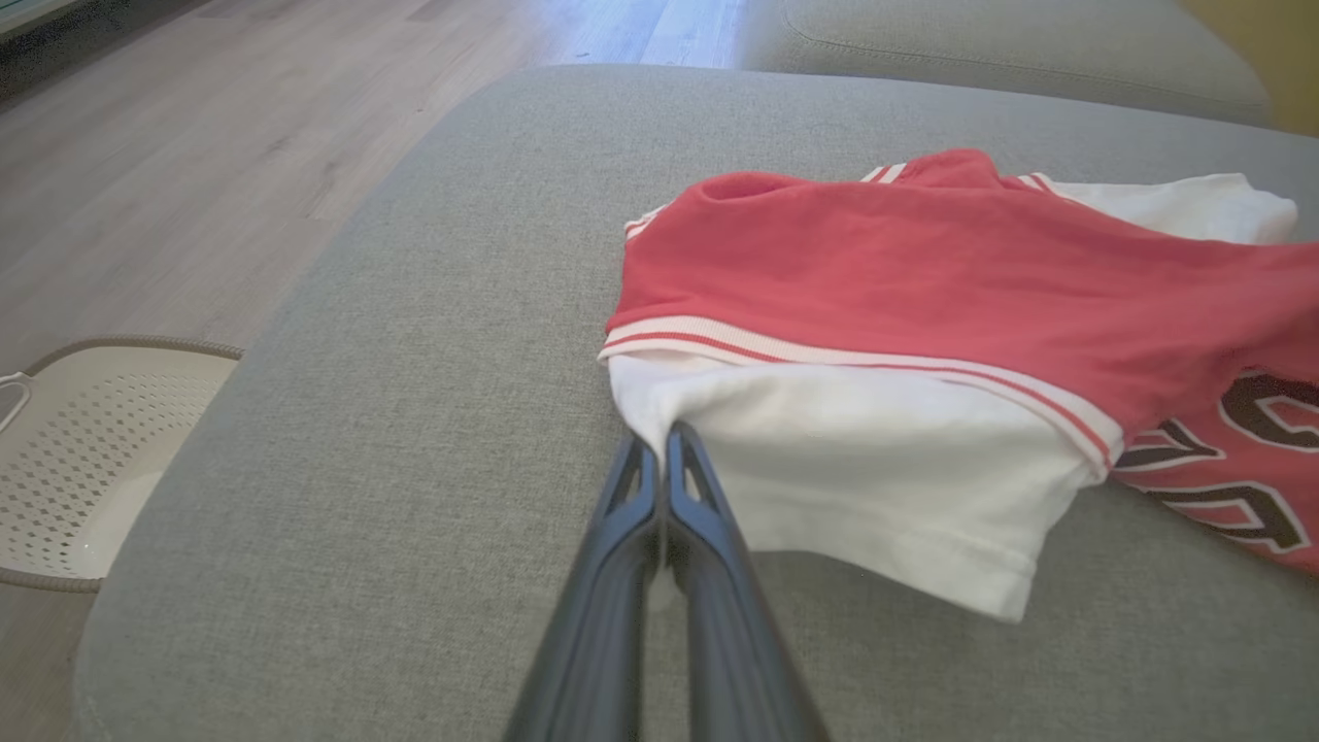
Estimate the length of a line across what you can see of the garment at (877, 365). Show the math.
Real size ≈ 17.7 cm
Edges: (611, 319), (1169, 416)
Size in pixels = √((1169 - 611)² + (416 - 319)²) = 566 px
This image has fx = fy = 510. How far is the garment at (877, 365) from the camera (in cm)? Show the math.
Distance from the camera = focal length × real size / size in pixels = 510 × 17.7 / 566 = 15.9 cm
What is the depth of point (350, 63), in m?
1.232
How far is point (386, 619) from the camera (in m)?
0.150
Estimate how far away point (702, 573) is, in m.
0.071
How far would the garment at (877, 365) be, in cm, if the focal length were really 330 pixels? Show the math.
Distance from the camera = focal length × real size / size in pixels = 330 × 17.7 / 566 = 10.3 cm
